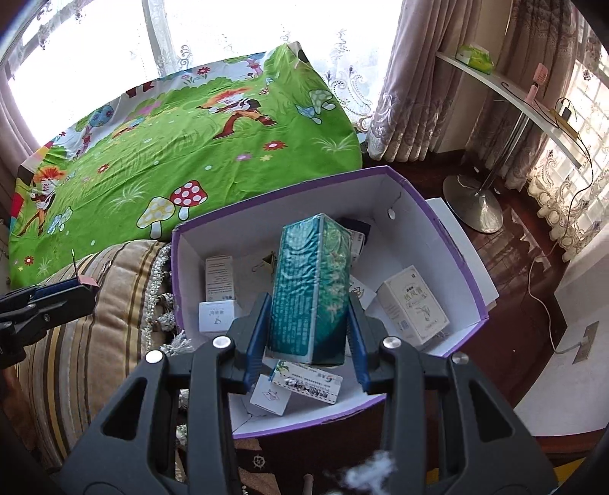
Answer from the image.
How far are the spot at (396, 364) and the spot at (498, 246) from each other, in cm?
138.6 centimeters
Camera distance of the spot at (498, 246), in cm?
98.9 centimeters
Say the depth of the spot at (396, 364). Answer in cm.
6.6 centimeters
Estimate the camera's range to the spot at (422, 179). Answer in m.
1.173 meters
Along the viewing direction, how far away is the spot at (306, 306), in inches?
3.7 inches
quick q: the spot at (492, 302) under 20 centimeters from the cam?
Nope
